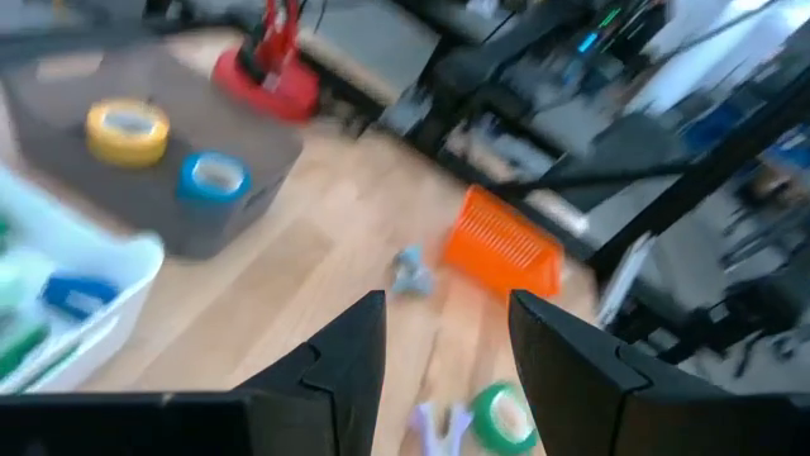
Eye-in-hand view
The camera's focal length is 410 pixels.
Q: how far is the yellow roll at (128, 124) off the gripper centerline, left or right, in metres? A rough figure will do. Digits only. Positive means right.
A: -0.27
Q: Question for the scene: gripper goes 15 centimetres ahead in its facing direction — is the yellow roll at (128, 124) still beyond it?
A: yes
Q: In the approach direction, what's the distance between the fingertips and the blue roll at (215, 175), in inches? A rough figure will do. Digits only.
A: 11
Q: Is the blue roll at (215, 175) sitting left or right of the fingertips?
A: left
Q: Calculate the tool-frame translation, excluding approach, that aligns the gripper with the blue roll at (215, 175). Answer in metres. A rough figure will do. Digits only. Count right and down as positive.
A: [-0.20, 0.03]
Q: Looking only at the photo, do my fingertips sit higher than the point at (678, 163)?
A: no
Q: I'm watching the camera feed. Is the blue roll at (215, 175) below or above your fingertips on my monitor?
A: above
